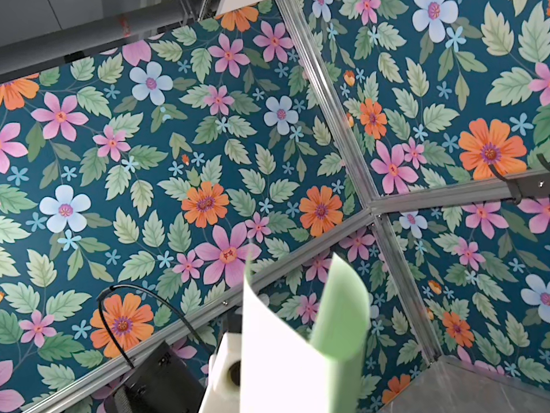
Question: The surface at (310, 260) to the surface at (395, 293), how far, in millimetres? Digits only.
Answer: 253

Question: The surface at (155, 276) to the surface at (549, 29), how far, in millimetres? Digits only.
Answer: 760

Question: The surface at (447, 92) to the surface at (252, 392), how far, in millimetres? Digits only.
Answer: 698

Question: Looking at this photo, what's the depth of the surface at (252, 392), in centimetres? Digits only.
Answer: 9.2

